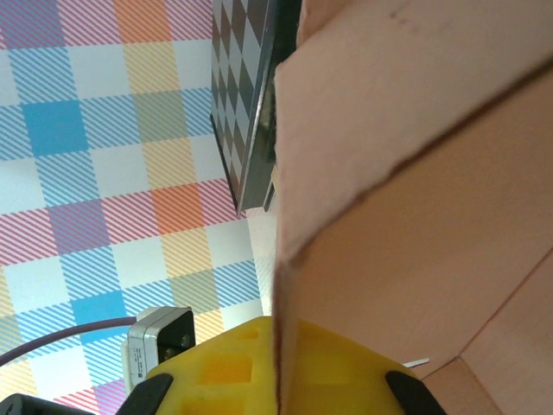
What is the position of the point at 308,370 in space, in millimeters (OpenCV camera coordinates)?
(7, 31, 65)

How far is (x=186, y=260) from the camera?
66.4cm

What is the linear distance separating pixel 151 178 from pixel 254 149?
1.181 ft

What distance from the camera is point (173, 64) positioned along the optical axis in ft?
2.04

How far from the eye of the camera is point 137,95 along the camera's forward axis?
0.61 metres

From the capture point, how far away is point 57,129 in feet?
1.90

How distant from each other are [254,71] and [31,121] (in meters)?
0.49

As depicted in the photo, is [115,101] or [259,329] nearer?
[259,329]

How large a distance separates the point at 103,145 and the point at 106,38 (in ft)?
0.61

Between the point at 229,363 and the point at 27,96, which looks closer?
the point at 229,363

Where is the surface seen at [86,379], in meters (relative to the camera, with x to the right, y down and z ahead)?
(-0.348, 0.319, 0.630)

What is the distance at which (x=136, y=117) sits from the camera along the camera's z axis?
613mm

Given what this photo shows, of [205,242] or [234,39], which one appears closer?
[234,39]

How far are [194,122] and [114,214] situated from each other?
0.743 feet

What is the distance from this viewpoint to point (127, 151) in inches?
24.19

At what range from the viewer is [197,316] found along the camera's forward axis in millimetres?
683

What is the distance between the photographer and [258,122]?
30.1 cm
